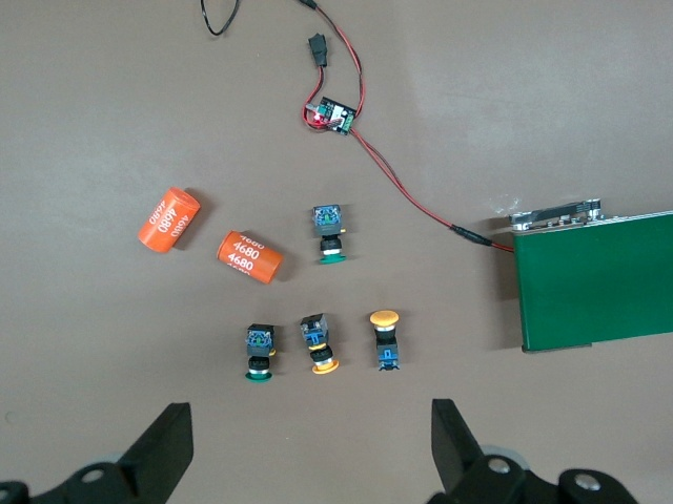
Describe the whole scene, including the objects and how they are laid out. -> Two orange cylinders lie on a plain grey surface near four small blue-and-black parts, two with green caps and two with yellow-orange caps. A small circuit board with red and black wires sits at the top, and a large green panel with a metal-edged top is at the right. Black gripper parts are visible at the bottom left and bottom right.
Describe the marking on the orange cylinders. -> White printed letters and numbers
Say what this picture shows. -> The picture shows orange cylinders, small capped electronic parts, a wired circuit board and a green panel on a grey surface, with black gripper parts at the bottom edge.
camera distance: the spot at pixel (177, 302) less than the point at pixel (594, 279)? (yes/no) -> no
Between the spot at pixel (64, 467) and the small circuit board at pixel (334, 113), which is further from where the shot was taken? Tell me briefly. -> The spot at pixel (64, 467) is farther.
